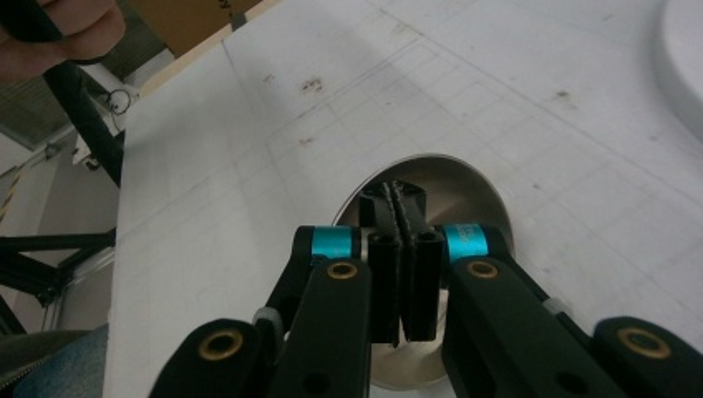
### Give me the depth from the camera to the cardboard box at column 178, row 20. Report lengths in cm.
151.6 cm

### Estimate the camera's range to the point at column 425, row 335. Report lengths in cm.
8.2 cm

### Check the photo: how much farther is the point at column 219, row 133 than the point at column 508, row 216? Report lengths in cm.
13.2 cm

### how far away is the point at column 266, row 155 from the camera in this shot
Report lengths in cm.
22.9 cm

